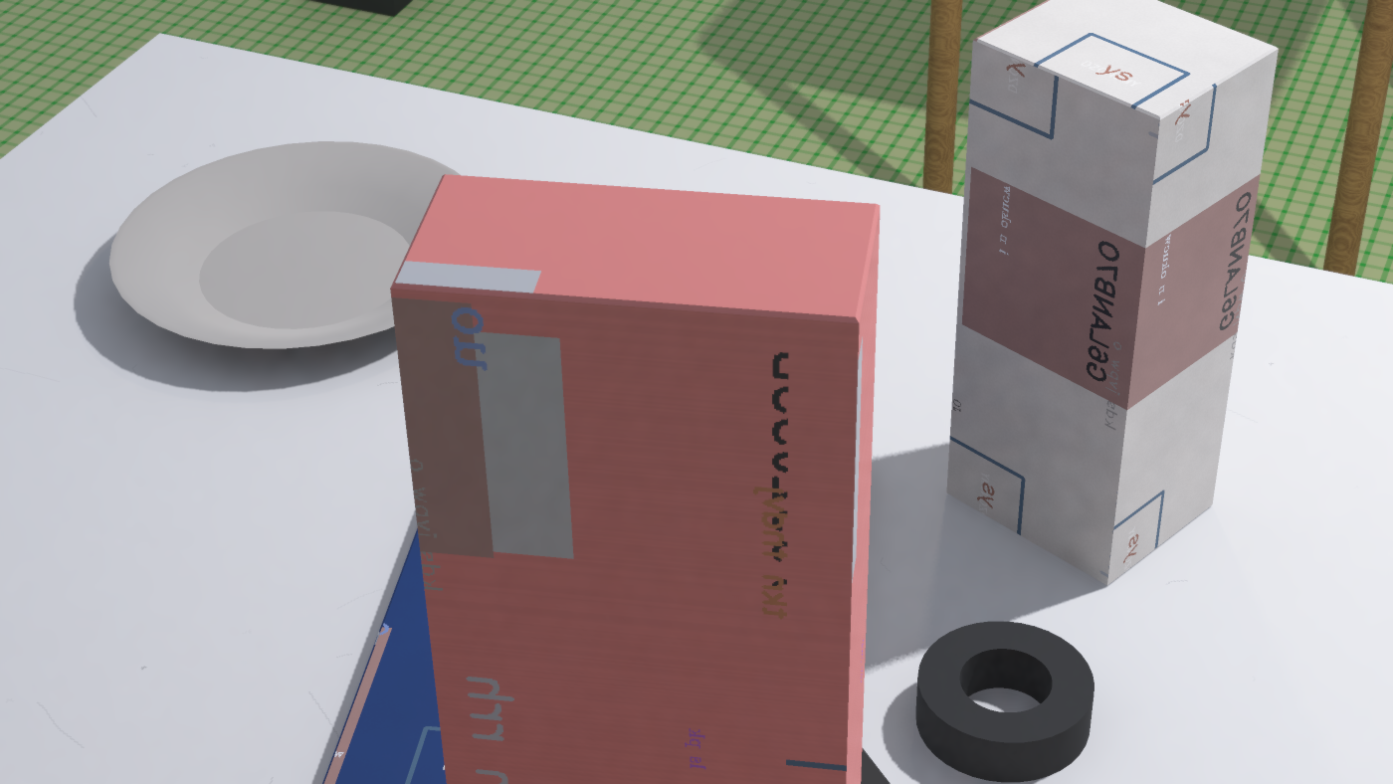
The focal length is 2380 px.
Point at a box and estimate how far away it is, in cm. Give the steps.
Pixel: (1102, 271)
Edges: (961, 268), (1239, 308)
Size in the image = √((1239 − 961)² + (308 − 268)²) = 281 px
True size ≈ 10.2 cm
Depth = focal length × true size / size in the image = 2380 × 10.2 / 281 = 86.4 cm
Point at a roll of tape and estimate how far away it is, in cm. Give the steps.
Pixel: (1000, 733)
Edges: (916, 692), (1092, 711)
Size in the image = √((1092 − 916)² + (711 − 692)²) = 177 px
True size ≈ 6.0 cm
Depth = focal length × true size / size in the image = 2380 × 6.0 / 177 = 80.7 cm
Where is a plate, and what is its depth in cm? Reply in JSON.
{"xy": [277, 244], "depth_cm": 108.4}
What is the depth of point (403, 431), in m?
0.976
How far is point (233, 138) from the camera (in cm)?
116.9
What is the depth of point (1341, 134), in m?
2.377
